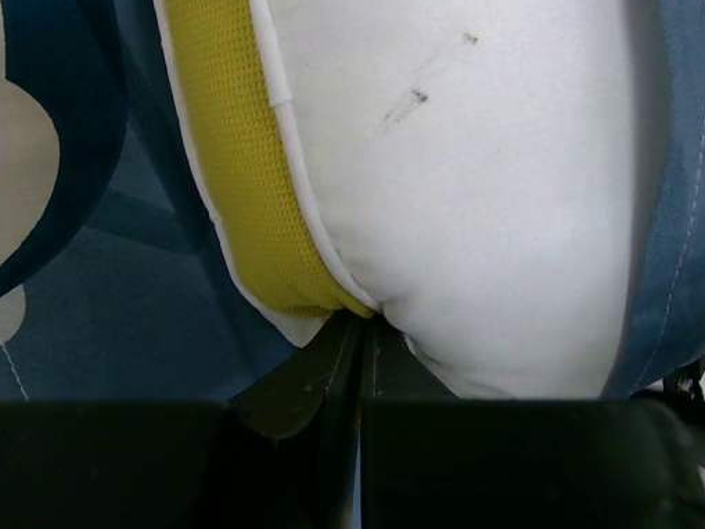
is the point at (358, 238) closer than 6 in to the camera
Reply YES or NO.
YES

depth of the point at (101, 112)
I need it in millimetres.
122 mm

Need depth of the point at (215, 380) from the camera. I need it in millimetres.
151 mm

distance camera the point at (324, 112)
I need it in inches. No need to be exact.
4 in

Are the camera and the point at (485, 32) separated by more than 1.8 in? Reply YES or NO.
YES

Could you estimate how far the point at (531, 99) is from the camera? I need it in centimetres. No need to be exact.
11 cm

